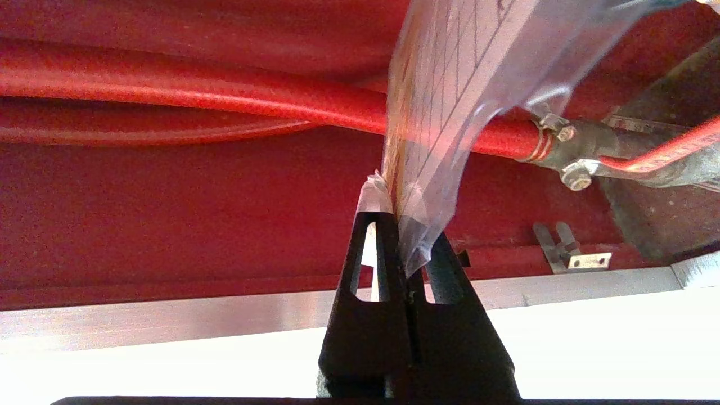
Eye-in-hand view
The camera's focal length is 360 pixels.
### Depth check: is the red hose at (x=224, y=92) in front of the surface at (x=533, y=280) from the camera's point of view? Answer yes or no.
Yes.

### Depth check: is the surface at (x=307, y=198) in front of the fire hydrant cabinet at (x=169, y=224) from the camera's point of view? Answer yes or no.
No.

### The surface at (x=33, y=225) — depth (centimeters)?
Close to 19.8 cm.

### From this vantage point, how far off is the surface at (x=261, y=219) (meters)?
0.240 m.

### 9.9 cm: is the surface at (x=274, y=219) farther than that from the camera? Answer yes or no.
Yes.

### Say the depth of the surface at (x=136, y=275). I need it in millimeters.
The depth is 203 mm.

